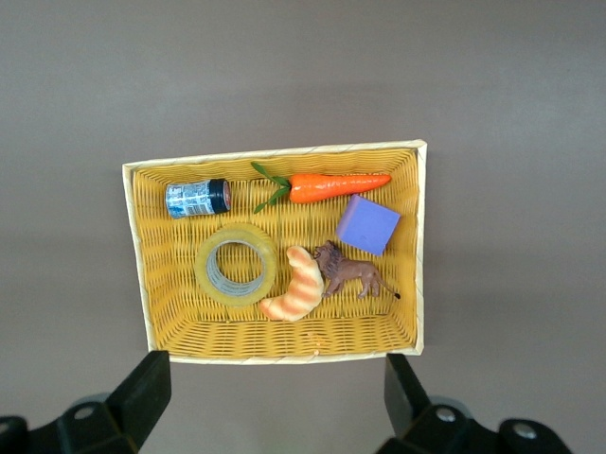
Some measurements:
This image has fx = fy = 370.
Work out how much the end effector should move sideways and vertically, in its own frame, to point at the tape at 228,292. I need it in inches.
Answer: You'd move 3.7 in to the left and 2.8 in down.
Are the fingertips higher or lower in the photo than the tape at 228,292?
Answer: The fingertips are lower in the photo.
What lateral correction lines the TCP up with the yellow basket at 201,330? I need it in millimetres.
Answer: It comes to 143 mm to the left.
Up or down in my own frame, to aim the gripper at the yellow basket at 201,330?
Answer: Shift down.
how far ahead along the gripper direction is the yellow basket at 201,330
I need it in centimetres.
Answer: Approx. 37.7 cm.
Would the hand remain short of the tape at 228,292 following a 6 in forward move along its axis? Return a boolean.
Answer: true
